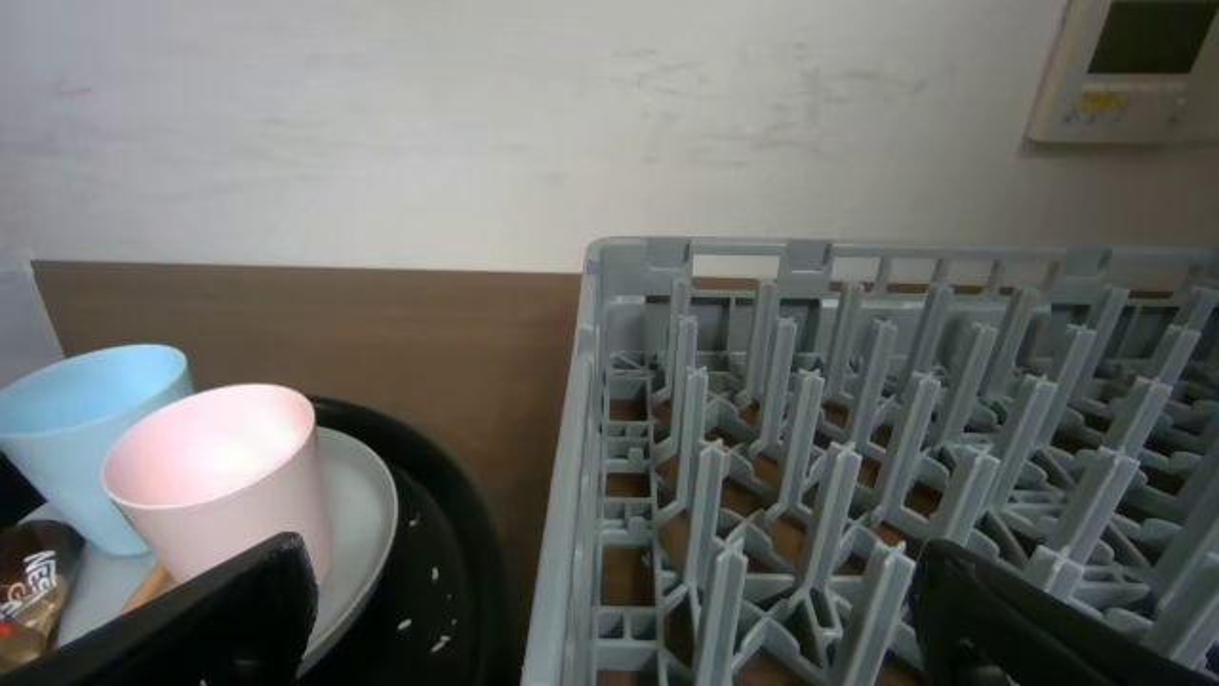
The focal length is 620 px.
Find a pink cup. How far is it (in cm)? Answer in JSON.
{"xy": [210, 469], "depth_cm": 28.2}
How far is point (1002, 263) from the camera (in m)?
0.412
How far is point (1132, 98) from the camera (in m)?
0.523
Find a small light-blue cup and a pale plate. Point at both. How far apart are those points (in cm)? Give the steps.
Small light-blue cup: pixel (73, 406), depth ≈ 30.3 cm
Pale plate: pixel (362, 494), depth ≈ 33.3 cm
Difference across the image ≈ 14.2 cm
Depth difference = 33.3 − 30.3 = 3.0 cm
Distance = √(difference across the image² + depth difference²) = √(14.2² + 3.0²) = 14.5 cm
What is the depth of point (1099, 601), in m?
0.271
